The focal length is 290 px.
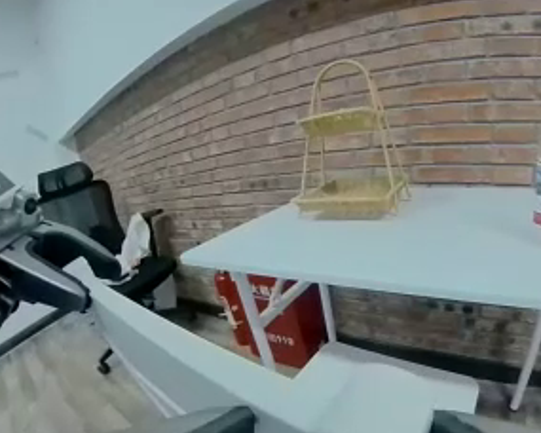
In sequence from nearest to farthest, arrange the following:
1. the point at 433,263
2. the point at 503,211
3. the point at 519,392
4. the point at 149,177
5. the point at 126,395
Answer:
the point at 433,263, the point at 503,211, the point at 519,392, the point at 126,395, the point at 149,177

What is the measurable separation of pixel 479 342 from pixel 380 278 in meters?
0.84

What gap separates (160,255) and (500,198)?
1.93 metres

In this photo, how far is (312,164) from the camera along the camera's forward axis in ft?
3.47

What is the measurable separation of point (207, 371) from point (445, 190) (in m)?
0.81

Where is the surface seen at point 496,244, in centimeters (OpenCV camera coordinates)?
(33.7, 3.0, 34.9)

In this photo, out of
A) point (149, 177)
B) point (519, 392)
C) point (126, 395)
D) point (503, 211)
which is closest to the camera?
point (503, 211)

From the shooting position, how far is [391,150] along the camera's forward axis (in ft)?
2.81

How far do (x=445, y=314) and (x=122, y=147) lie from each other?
2089 millimetres

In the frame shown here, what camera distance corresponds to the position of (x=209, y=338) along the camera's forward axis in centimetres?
162.9

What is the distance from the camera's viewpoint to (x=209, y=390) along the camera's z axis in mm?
112

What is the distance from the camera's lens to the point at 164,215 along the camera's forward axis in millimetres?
1814

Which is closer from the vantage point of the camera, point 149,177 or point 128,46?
point 128,46

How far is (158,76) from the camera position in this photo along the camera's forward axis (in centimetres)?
147.9

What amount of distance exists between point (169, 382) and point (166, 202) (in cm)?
172.0

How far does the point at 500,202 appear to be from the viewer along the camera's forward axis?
532 millimetres

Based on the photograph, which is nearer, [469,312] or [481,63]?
[481,63]

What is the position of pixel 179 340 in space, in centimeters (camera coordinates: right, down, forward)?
(-4.6, 5.8, 13.2)

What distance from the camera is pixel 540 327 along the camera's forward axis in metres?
0.54

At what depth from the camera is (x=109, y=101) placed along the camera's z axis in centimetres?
180.1

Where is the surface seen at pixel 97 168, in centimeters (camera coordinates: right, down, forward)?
(-139.4, -41.9, 229.3)

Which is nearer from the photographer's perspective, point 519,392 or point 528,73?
point 528,73

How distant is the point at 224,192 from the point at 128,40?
903 mm
